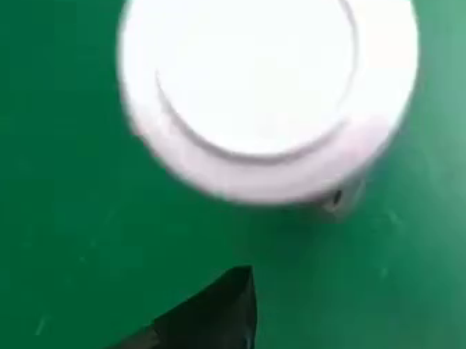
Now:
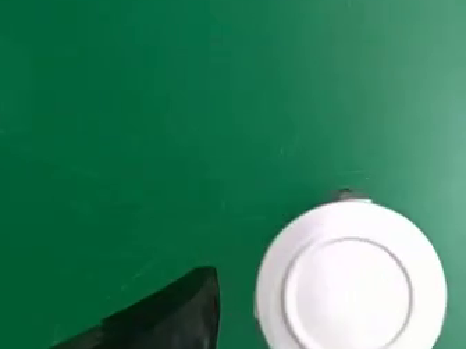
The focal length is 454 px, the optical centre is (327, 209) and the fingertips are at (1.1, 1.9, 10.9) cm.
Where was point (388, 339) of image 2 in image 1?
[337, 100]
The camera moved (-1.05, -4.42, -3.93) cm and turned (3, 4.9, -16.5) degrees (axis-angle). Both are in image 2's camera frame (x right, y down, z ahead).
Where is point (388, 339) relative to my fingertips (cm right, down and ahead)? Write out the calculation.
Match in image 1: (337, 100)
Lens distortion: small
With the camera's turn undone = (337, 100) rotated by (-3, -4.9, 16.5) degrees = (326, 126)
Parallax in y = 126 - 339 = -213 px
Pixels from centre = 126 - 209 = -83 px
Depth = (focal length * move down - pixels from centre * move ahead) / parallax = (454 * (-4.42) - (-83) * (-3.93)) / (-213) = (-2006.68 - 326.19) / (-213) = -2332.87 / (-213) = 11.0 cm
Right of the camera = (x - centre x) * depth / focal length = (388 - 327) * 11.0 / 454 = 1.5 cm
Down from the camera = (y - centre y) * depth / focal length = (339 - 209) * 11.0 / 454 = 3.1 cm
From the fingertips = (right, down, depth) - fingertips = (1.5, 3.1, 11.0) - (1.1, 1.9, 10.9) = (0.4, 1.2, 0.1) cm
Between the fingers? maybe
